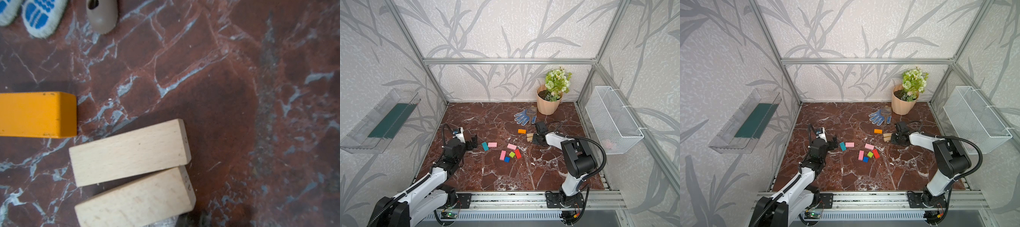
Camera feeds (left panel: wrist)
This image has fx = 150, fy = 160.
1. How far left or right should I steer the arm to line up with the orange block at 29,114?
Left by 10.8 cm.
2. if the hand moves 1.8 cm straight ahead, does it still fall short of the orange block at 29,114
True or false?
True.
